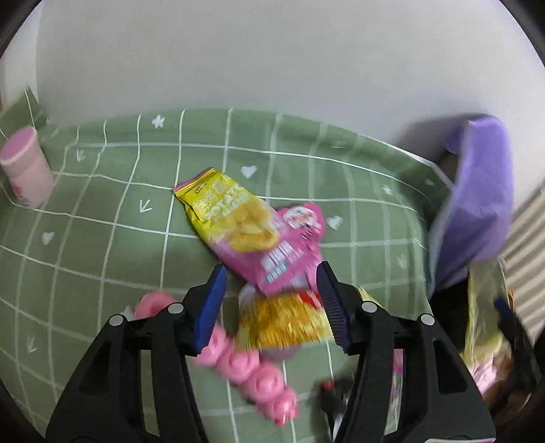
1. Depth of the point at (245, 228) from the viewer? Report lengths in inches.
6.7 in
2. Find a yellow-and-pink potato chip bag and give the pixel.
(235, 215)
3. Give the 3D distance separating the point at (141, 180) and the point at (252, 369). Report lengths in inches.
7.6 in
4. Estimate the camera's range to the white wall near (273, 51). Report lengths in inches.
5.3 in
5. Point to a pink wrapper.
(295, 249)
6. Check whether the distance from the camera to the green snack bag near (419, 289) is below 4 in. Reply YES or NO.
I don't see any green snack bag in this image.
